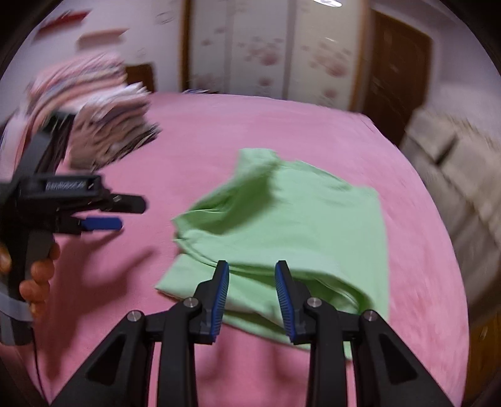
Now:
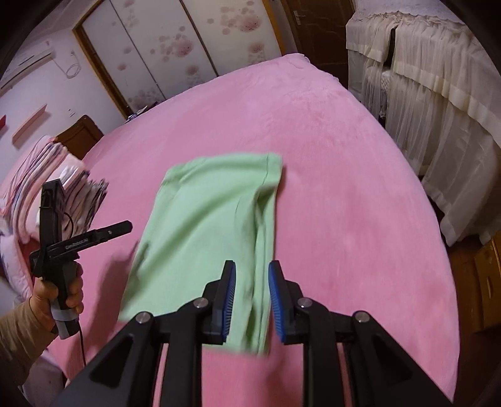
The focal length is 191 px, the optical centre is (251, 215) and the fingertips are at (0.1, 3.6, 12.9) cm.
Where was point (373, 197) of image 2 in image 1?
[436, 255]
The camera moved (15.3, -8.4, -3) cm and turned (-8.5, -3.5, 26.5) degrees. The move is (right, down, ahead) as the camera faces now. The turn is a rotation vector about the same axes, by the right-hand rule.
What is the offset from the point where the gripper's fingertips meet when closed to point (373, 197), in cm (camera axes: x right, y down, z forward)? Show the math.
Match in image 1: (436, 255)
Lens distortion: too large to triangulate
Depth ≈ 20.3 cm
Right of the camera ≈ 15.2 cm
Down from the camera ≈ -2.3 cm
From the fingertips = (right, down, depth) − fingertips = (15.2, -2.3, 20.3) − (0.1, 3.6, 12.9) = (15.1, -5.9, 7.4) cm
If I closed now, would that point be between the fingertips? no
